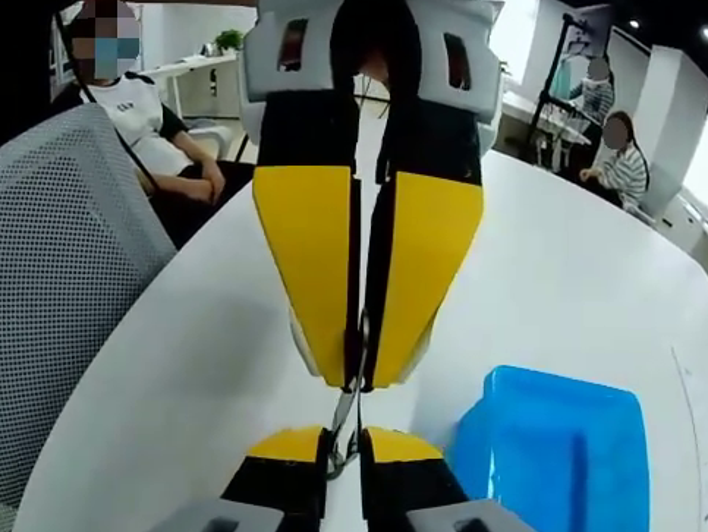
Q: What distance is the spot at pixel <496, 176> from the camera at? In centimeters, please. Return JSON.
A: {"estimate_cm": 46.4}
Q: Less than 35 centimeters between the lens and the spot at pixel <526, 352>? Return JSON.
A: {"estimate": true}
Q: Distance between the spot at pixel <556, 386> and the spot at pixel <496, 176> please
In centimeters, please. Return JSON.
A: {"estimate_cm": 41.7}
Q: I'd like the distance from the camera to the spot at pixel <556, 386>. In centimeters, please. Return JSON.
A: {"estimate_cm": 12.8}
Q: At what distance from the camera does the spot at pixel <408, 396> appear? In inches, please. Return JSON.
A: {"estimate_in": 6.7}
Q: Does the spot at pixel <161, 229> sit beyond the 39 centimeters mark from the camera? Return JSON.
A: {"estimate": false}
